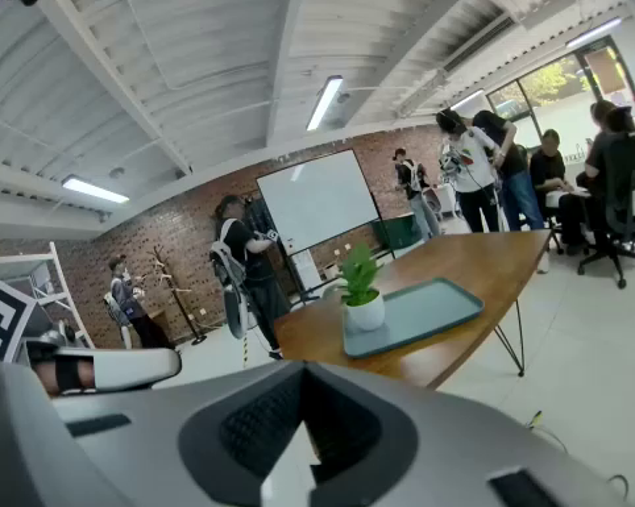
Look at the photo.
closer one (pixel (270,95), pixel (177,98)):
pixel (177,98)
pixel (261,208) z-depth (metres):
2.61
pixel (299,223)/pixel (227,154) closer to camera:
pixel (299,223)
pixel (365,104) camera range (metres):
3.06
